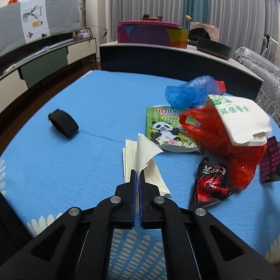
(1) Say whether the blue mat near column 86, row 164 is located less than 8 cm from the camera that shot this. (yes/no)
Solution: no
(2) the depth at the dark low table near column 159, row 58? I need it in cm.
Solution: Around 35.2 cm.
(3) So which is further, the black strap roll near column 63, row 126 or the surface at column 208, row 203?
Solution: The black strap roll near column 63, row 126 lies farther out.
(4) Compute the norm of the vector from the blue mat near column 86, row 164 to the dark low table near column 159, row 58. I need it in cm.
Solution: Around 36.4 cm.
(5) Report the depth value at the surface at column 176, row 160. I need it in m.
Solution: 0.177 m or so.
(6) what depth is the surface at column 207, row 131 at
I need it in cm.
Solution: Depth: 17.0 cm.
